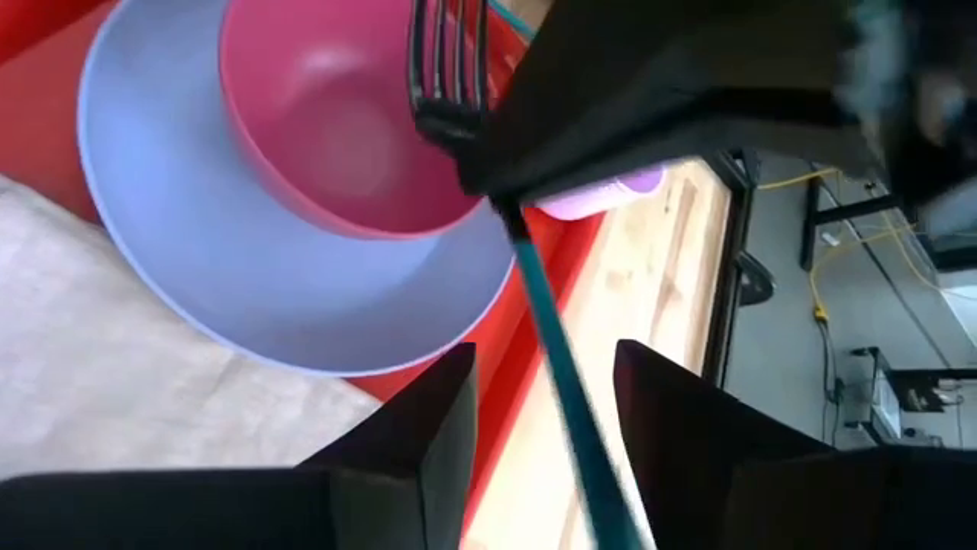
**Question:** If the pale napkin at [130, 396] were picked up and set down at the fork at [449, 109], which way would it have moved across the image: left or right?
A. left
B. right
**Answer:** B.

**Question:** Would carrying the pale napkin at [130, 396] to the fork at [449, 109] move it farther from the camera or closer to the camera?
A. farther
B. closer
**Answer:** B.

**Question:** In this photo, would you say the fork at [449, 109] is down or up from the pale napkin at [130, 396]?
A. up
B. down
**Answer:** A.

